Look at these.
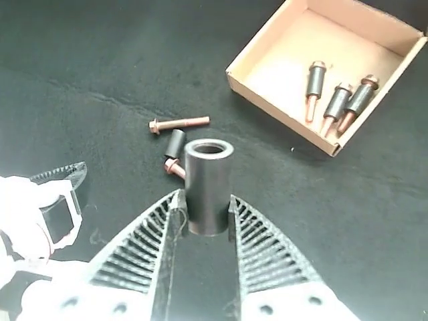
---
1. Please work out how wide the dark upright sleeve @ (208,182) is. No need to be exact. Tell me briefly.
Approximately 2 centimetres.
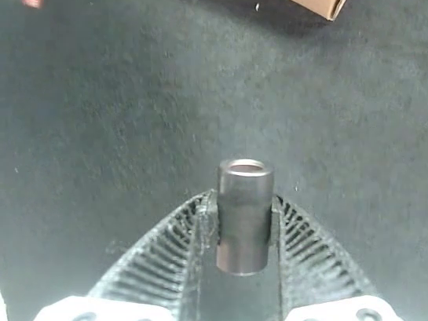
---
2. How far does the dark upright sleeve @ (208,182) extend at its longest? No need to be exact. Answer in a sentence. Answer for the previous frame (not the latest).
My estimate is 4 centimetres.
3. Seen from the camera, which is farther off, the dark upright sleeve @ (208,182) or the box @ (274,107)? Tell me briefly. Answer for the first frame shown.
Looks like the box.
